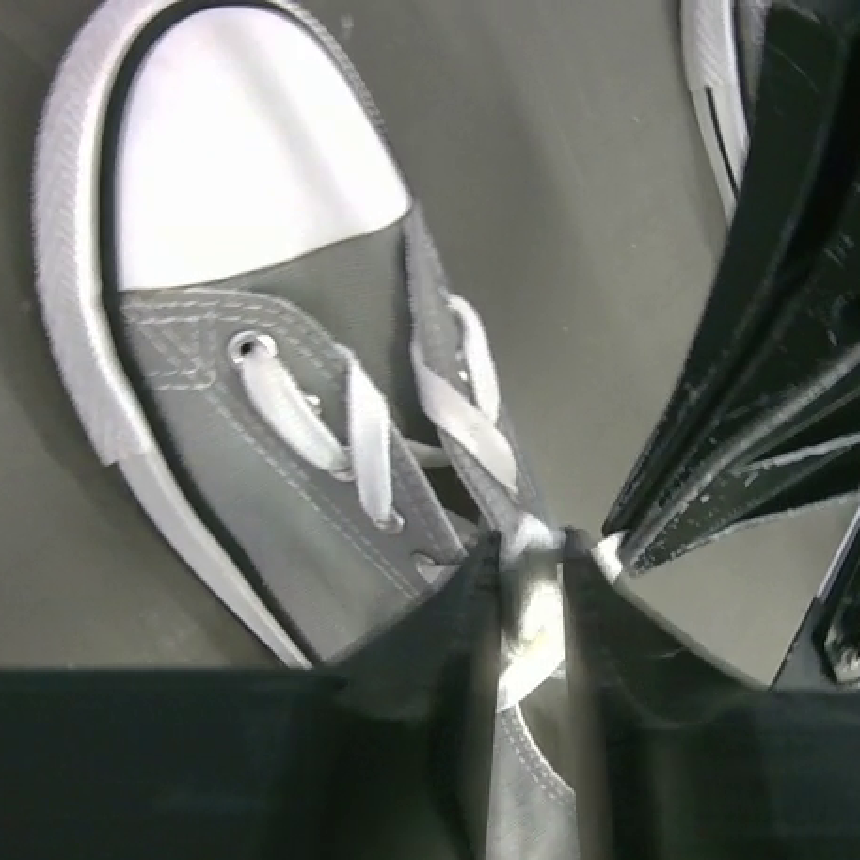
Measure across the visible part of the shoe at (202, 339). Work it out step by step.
True span ~ 8.5 cm
Opposite edges: (74, 403), (427, 229)
Span in pixels = sqrt((427 - 74)**2 + (403 - 229)**2) = 394 px
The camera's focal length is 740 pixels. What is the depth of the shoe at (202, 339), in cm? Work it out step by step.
Depth = focal length * true span / span in pixels = 740 * 8.5 / 394 = 16.0 cm
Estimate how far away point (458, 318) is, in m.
0.176
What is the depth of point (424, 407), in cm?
16.8
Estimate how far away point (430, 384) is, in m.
0.166
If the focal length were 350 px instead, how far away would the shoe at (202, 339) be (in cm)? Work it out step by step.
Depth = focal length * true span / span in pixels = 350 * 8.5 / 394 = 7.6 cm
